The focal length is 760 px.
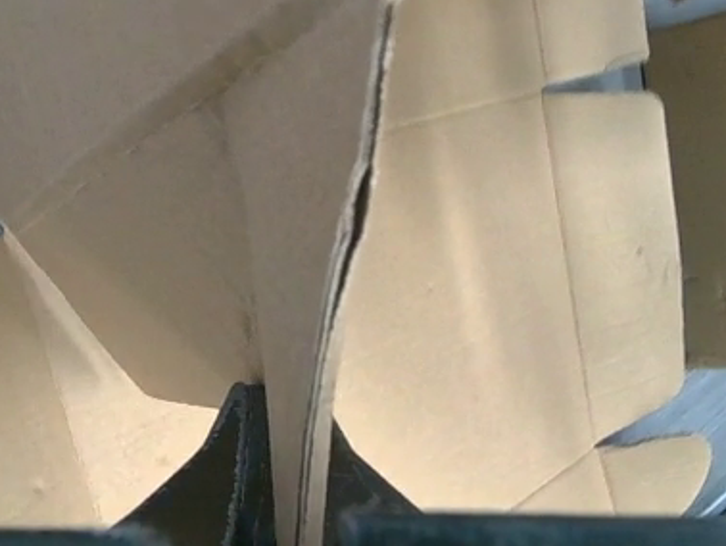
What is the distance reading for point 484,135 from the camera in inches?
13.00

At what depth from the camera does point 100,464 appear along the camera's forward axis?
0.222 metres

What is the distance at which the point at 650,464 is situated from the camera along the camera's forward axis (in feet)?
1.371

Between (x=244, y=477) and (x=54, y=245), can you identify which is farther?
(x=54, y=245)

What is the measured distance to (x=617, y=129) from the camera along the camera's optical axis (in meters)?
0.382

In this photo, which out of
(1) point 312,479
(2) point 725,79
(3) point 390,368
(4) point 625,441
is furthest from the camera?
(4) point 625,441

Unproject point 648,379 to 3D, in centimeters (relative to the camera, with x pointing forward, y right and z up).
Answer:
(40.9, 15.0, -5.7)

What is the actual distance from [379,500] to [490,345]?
25.6 cm

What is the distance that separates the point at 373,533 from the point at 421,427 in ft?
0.932

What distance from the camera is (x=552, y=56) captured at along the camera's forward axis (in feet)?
1.156

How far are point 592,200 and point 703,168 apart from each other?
0.237 feet

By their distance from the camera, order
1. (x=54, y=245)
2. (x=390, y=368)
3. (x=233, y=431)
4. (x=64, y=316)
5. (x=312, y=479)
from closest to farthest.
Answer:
(x=312, y=479), (x=233, y=431), (x=54, y=245), (x=64, y=316), (x=390, y=368)

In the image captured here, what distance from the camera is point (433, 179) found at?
1.025ft

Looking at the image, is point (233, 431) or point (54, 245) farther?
point (54, 245)

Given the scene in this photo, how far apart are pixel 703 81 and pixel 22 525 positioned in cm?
36.4

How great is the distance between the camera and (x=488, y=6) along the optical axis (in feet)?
1.075

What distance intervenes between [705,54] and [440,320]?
19.6cm

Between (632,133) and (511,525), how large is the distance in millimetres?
385

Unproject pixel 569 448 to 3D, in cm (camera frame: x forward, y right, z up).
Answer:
(37.4, 10.0, -8.6)

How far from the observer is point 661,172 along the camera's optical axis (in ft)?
1.324

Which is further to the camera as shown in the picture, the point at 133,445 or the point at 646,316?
the point at 646,316

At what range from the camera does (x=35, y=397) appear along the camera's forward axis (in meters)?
0.210

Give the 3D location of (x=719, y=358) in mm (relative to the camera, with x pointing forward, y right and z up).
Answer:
(427, 194, -47)
